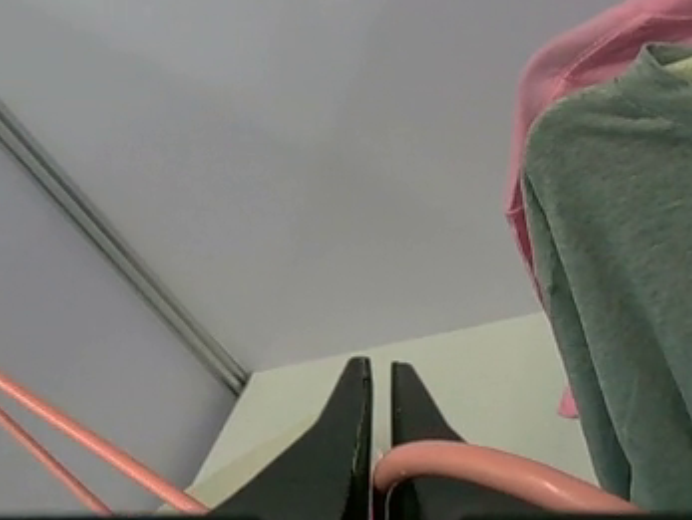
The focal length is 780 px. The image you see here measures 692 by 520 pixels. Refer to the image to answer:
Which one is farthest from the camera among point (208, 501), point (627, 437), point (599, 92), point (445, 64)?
point (208, 501)

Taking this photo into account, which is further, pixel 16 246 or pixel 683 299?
pixel 16 246

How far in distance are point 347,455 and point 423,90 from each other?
2.526 feet

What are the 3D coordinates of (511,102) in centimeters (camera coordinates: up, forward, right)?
(16.4, 81.0, 17.3)

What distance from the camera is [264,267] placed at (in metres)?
1.104

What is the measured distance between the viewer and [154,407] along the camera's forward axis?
3.823 feet

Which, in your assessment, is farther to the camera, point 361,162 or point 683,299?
point 361,162

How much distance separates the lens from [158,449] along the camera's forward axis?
1155 mm

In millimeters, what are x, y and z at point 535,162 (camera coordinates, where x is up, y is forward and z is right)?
(47, 373, 91)

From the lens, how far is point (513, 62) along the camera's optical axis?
77.9 cm

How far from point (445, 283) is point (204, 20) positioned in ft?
1.415

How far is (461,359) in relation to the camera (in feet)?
3.293

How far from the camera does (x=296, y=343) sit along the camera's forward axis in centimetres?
119.9

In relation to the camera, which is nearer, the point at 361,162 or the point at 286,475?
the point at 286,475

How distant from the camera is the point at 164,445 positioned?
3.812ft

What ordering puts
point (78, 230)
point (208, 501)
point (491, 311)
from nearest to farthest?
point (208, 501) → point (491, 311) → point (78, 230)

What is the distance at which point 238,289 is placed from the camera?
1152 millimetres

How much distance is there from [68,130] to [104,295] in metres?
0.242

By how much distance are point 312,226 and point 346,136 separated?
0.512 feet

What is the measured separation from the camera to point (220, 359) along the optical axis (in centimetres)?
126.3

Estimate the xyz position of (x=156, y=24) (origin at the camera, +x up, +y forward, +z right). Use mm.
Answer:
(264, 897, -212)

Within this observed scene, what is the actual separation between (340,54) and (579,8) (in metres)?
0.253

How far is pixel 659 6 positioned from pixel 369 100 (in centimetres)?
50.6
